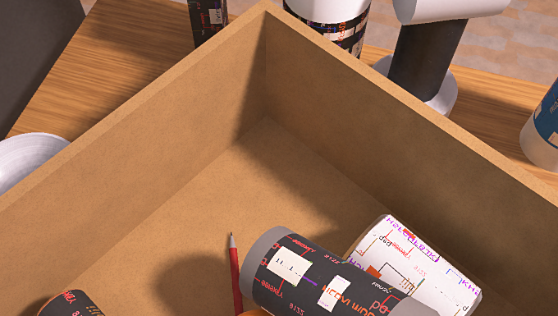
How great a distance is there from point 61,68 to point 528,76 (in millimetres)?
1566

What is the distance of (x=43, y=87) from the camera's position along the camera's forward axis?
685mm

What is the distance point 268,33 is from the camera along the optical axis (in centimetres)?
54.1

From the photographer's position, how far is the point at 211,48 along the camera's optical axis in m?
0.494

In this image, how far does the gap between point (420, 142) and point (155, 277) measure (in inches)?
11.46

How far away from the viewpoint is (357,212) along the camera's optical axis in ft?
1.955

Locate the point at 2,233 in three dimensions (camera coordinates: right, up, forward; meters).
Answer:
(-0.218, -0.059, 0.423)

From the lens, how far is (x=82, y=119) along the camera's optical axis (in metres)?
0.660

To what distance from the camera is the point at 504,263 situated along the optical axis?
51.1 centimetres

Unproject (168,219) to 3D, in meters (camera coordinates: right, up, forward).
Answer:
(-0.119, -0.066, 0.589)

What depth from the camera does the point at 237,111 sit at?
1.967 ft

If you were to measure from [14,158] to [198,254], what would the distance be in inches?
9.52

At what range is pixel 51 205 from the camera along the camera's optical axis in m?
0.450

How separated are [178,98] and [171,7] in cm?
30.8

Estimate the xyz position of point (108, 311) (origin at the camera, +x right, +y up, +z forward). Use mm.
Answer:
(-169, -152, 536)

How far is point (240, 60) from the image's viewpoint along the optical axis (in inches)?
21.24
